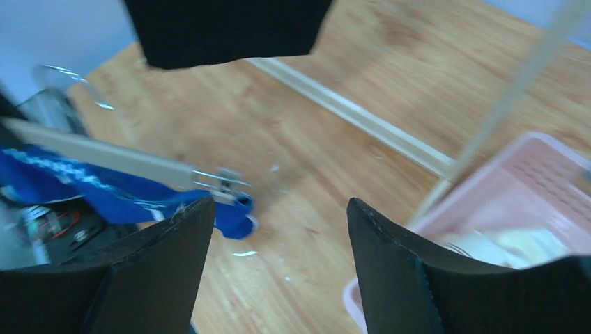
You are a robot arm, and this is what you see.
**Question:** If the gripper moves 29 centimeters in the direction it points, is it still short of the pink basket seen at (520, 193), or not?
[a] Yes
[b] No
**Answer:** [b] No

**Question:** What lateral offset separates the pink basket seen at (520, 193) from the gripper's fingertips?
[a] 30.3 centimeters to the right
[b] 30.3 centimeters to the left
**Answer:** [a] 30.3 centimeters to the right

